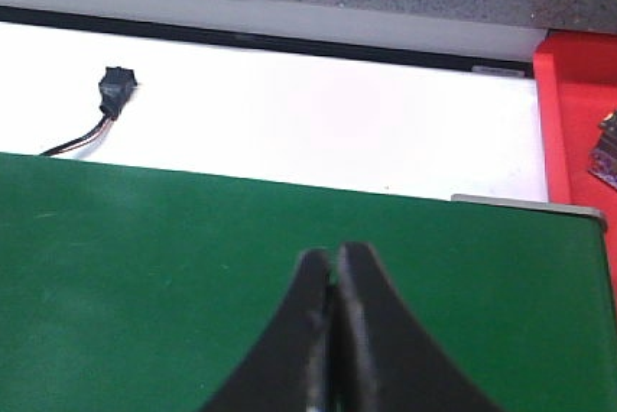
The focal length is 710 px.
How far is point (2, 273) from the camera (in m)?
0.328
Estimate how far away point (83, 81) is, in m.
0.510
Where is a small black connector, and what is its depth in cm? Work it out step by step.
Location: (117, 86)
Opposite edges: (103, 110), (125, 69)
Span in the image = sqrt((125 - 103)^2 + (110 - 69)^2) = 47 px
True span ≈ 3.3 cm
Depth = focal length * true span / span in the image = 710 * 3.3 / 47 = 49.9 cm
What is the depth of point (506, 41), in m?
0.506
